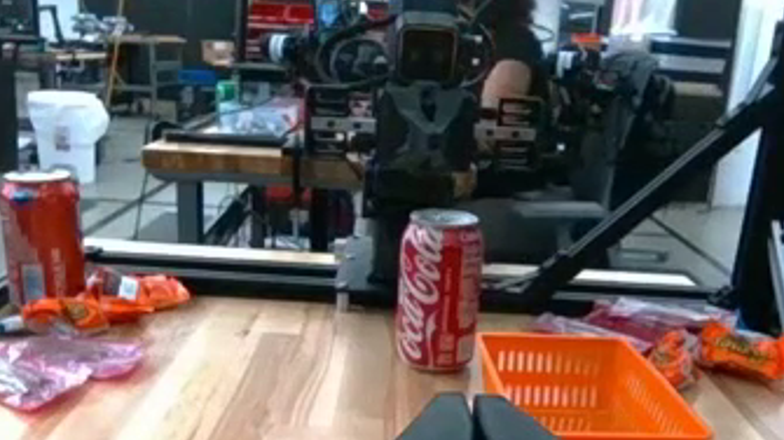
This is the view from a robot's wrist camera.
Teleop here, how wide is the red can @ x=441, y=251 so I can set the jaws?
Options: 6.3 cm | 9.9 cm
6.3 cm
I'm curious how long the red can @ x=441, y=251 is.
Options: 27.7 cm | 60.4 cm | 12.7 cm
12.7 cm
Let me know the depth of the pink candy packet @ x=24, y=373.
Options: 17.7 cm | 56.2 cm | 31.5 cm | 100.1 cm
56.2 cm
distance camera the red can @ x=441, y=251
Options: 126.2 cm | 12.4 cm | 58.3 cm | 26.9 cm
58.3 cm
